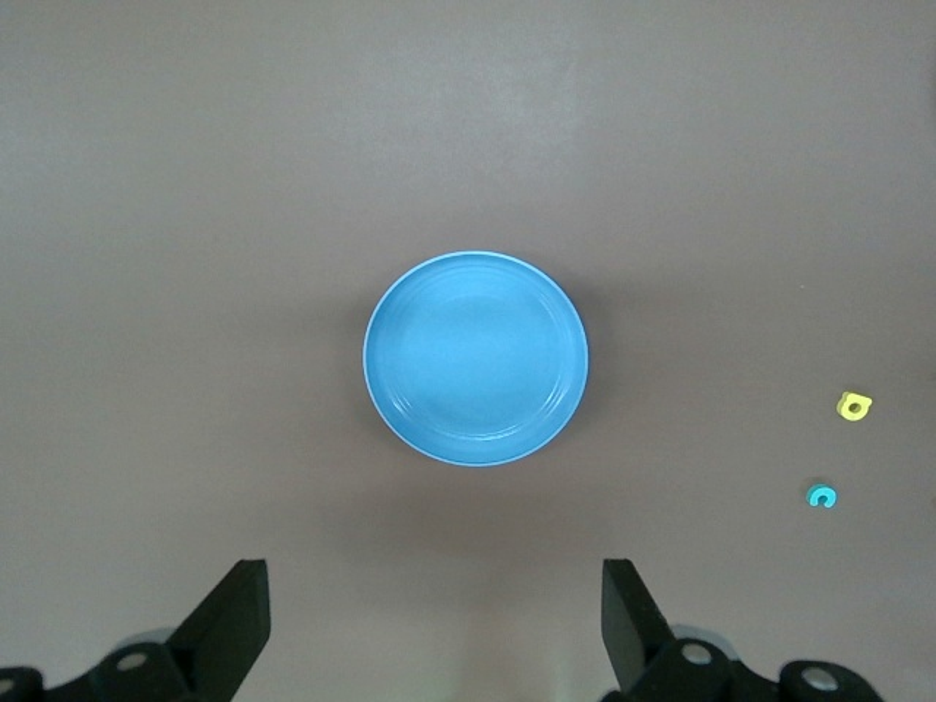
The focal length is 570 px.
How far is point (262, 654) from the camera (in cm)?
62.4
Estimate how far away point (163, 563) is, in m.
0.60
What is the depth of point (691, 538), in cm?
56.8
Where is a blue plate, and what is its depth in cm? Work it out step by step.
Location: (476, 347)
Endpoints: (363, 359), (587, 359)
Apparent size = 587 - 363 = 224 px
Physical size ~ 19.7 cm
Depth = focal length * physical size / apparent size = 570 * 19.7 / 224 = 50.1 cm
